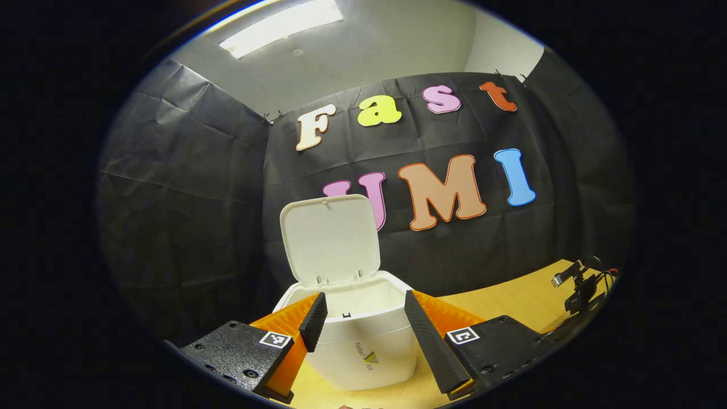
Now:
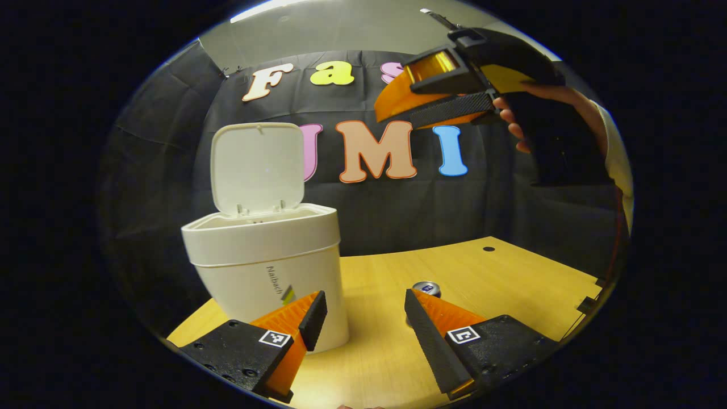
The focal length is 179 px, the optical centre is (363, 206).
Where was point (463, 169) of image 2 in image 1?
[531, 195]
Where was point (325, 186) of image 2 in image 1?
[397, 235]
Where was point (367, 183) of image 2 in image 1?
[438, 227]
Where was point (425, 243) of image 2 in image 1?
[499, 278]
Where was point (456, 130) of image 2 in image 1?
[516, 152]
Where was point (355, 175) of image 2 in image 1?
[426, 222]
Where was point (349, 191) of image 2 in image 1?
[421, 237]
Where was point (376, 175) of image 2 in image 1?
[446, 218]
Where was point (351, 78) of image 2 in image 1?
[398, 114]
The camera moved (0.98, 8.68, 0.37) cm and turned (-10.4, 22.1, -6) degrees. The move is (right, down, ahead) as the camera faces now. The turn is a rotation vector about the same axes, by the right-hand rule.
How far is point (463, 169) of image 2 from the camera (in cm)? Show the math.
Same point in image 1: (531, 195)
Lens distortion: too large to triangulate
Depth by eye ≈ 70.7 cm
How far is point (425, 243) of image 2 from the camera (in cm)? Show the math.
Same point in image 1: (499, 278)
Lens distortion: too large to triangulate
Depth by eye ≈ 77.5 cm
